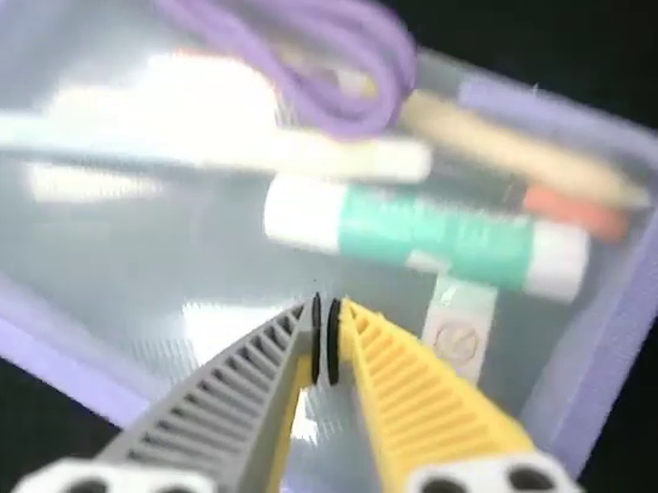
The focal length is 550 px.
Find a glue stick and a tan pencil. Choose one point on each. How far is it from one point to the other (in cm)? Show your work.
Glue stick: at (426, 231), depth ≈ 16.5 cm
Tan pencil: at (516, 150), depth ≈ 16.6 cm
Difference across the image ≈ 3.7 cm
Depth difference = 16.6 - 16.5 = 0.1 cm
Straight-line distance = sqrt(difference across the image^2 + depth difference^2) = sqrt(3.7^2 + 0.1^2) = 3.7 cm
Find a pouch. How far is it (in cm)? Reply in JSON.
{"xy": [648, 277], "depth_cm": 14.8}
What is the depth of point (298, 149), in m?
0.179
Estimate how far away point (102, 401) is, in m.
0.168
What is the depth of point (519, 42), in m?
0.170
